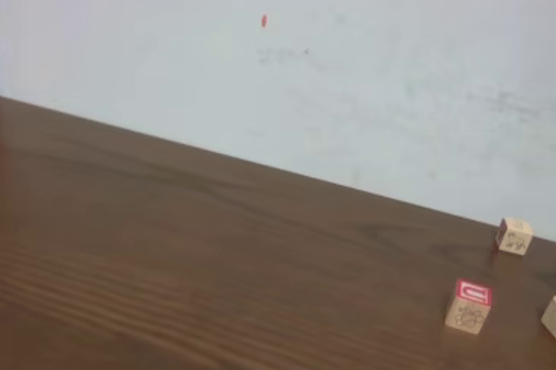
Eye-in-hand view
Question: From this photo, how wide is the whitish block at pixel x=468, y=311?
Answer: About 31 mm

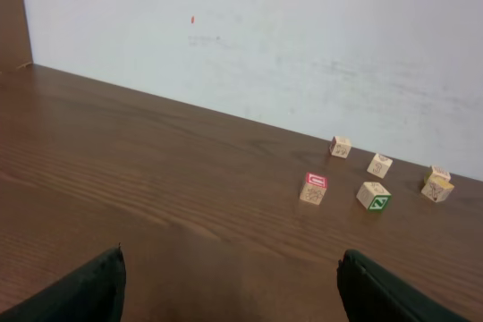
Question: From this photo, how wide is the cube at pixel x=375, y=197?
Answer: About 47 mm

